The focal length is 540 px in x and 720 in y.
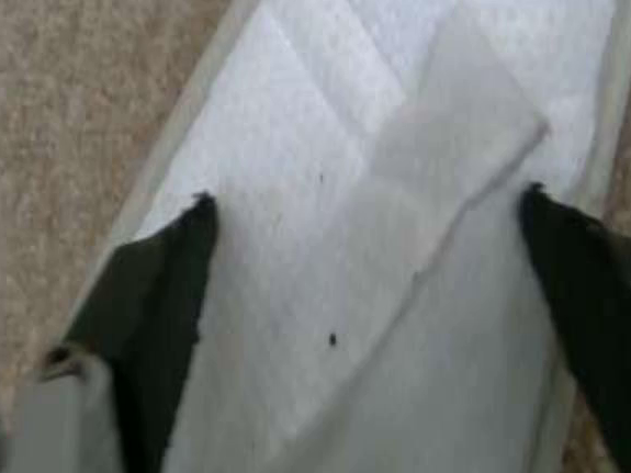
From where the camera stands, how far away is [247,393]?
0.451 ft

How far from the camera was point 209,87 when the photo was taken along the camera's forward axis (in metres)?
0.152

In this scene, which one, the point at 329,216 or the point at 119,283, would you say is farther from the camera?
the point at 329,216

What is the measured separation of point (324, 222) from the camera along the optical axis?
0.141 m

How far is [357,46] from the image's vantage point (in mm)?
146

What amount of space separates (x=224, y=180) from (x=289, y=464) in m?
0.059

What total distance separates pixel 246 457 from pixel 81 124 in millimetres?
87

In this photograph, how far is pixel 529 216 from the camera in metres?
0.132

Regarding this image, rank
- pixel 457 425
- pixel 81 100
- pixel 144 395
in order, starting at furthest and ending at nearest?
pixel 81 100 > pixel 457 425 > pixel 144 395

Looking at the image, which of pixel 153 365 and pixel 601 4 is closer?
pixel 153 365

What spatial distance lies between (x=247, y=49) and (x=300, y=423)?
0.079 m

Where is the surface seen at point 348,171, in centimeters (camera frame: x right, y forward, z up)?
(0.9, 14.3, 1.3)

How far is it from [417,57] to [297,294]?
57 millimetres

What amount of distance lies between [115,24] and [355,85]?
2.93 inches

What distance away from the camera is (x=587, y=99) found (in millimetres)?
131

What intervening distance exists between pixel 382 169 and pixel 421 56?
0.026 metres

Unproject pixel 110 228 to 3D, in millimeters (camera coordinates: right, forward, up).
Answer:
(-57, 150, 2)

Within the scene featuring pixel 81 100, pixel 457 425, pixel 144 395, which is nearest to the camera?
pixel 144 395

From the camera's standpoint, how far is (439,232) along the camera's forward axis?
135mm

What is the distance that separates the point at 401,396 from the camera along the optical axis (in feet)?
0.431

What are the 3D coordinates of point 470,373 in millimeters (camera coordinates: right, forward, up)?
(38, 131, -25)

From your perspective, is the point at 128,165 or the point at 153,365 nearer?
the point at 153,365

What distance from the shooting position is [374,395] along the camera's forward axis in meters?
0.132
